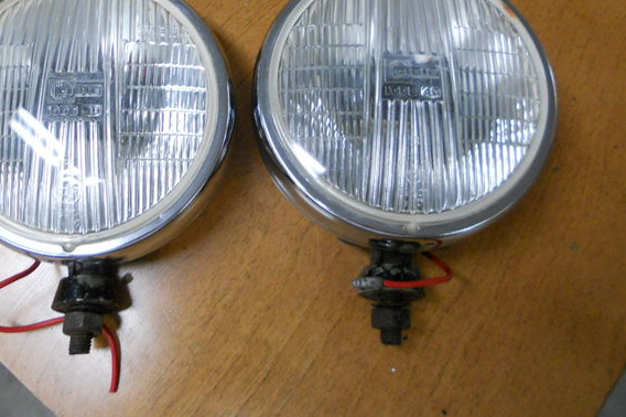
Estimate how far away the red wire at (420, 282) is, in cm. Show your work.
Opposite edges: (383, 284), (450, 267)
Physical size ≈ 3.6 cm
Apparent size = √((450 − 383)² + (284 − 267)²) = 69 px
Focal length ≈ 690 px
Depth = focal length × physical size ÷ apparent size = 690 × 3.6 ÷ 69 = 36.0 cm
